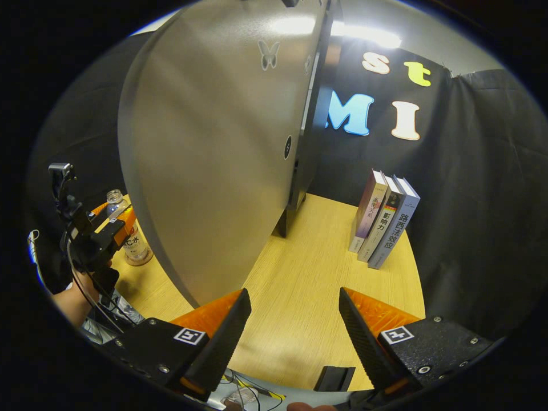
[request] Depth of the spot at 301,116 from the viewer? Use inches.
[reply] Its depth is about 12.0 inches.
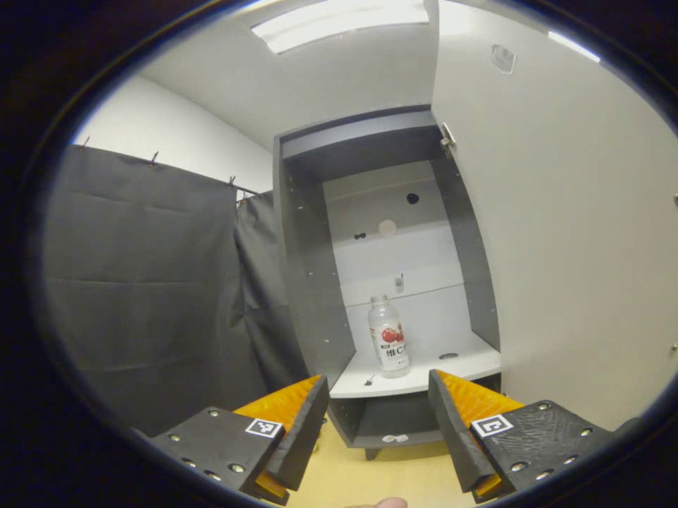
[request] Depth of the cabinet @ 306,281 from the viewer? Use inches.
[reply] Its depth is about 18.3 inches.
